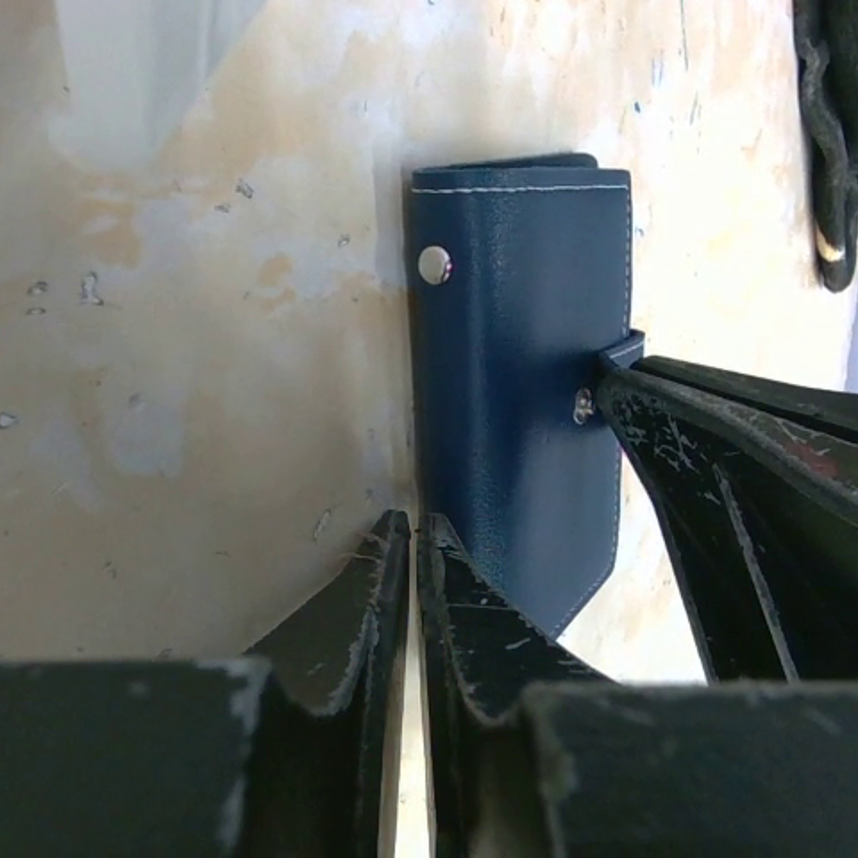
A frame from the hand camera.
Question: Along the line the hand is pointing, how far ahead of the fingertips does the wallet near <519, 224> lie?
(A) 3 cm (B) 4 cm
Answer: B

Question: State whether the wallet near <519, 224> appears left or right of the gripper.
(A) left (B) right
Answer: B

